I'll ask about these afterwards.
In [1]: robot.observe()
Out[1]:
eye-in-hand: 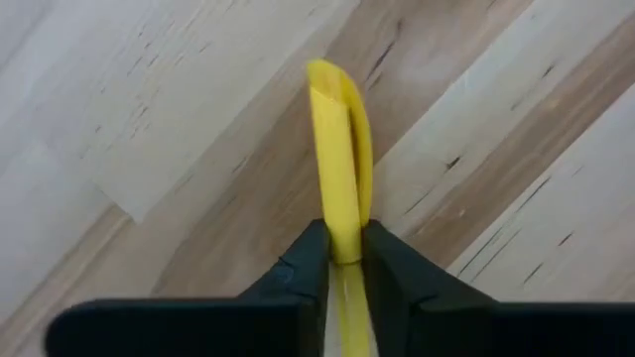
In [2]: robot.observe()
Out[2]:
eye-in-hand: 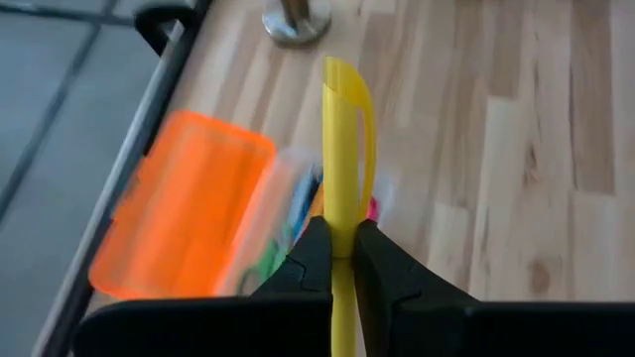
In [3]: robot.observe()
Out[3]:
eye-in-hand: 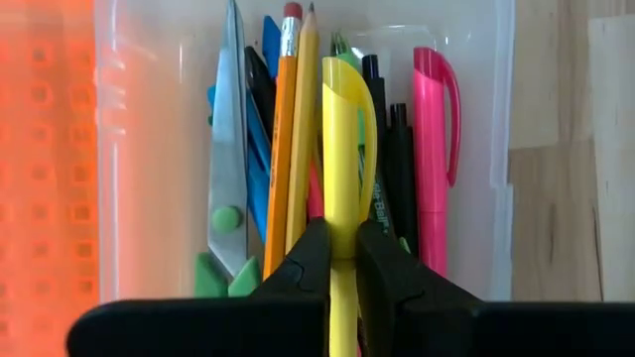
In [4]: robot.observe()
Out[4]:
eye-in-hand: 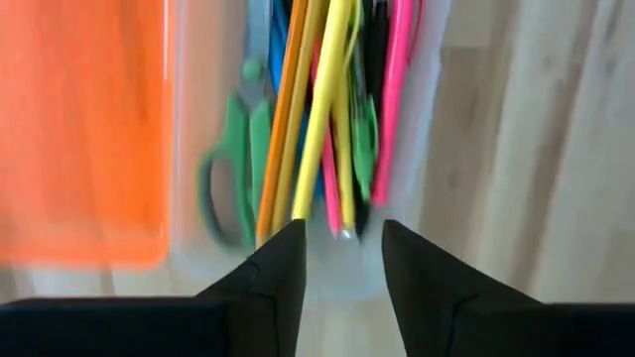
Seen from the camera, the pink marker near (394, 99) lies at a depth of eighteen centimetres.
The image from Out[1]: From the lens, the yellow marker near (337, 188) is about nine centimetres away.
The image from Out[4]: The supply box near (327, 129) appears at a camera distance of eighteen centimetres.
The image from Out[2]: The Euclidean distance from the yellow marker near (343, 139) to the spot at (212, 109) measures thirty-eight centimetres.
